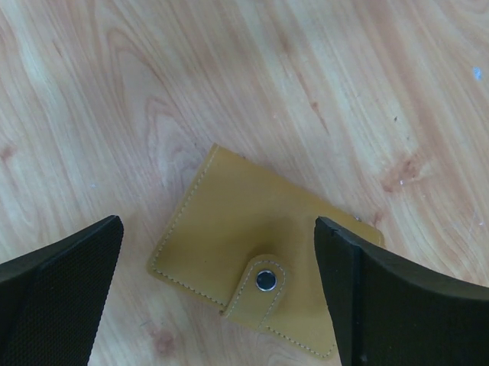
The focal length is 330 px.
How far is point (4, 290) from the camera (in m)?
0.073
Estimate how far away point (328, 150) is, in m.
0.190
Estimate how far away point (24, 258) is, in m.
0.095
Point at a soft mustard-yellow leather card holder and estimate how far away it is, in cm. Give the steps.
Location: (234, 252)
Edges: (234, 321), (304, 190)
Span in the image = √((304 − 234)² + (321 − 190)²) = 149 px
Real span ≈ 7.2 cm
Distance from the camera = focal length × real span ÷ span in the image = 330 × 7.2 ÷ 149 = 15.9 cm
